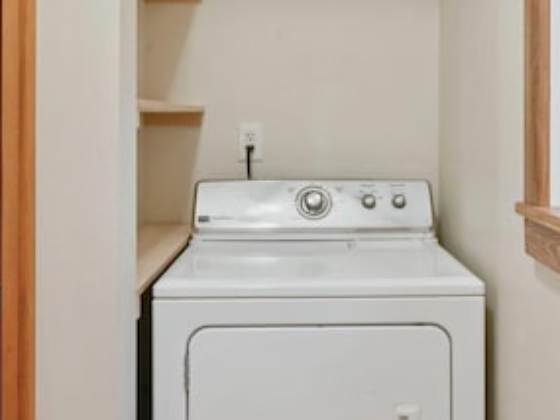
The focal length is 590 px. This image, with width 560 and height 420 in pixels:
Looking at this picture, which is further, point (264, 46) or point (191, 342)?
point (264, 46)

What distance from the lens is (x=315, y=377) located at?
1.42m

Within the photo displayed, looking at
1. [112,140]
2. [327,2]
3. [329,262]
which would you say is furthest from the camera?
[327,2]

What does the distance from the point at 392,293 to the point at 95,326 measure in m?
0.66

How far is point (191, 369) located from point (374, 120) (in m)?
1.07

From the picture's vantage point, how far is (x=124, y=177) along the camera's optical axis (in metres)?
1.31

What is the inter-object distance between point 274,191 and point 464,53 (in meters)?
0.74

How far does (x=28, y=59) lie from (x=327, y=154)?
1.11 meters

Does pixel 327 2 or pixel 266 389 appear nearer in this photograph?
pixel 266 389

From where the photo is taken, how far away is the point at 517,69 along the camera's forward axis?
1.24 metres

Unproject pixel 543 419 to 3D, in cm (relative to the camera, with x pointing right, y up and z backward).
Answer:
(53, -41, -124)

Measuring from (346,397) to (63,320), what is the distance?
649 mm

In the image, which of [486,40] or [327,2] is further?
[327,2]

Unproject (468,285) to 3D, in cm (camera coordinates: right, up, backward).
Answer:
(45, -17, -141)

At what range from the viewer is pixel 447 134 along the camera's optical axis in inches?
76.2

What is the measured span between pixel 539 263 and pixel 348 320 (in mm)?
445

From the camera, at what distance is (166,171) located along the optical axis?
214cm

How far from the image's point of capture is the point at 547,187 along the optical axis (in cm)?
115

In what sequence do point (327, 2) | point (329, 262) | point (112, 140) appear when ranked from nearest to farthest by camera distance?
1. point (112, 140)
2. point (329, 262)
3. point (327, 2)

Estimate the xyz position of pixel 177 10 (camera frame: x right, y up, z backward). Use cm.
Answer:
(-36, 71, -203)

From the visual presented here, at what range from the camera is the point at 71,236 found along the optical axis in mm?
1307

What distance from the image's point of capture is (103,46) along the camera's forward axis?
1241 millimetres

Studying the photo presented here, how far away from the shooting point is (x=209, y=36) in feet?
6.69
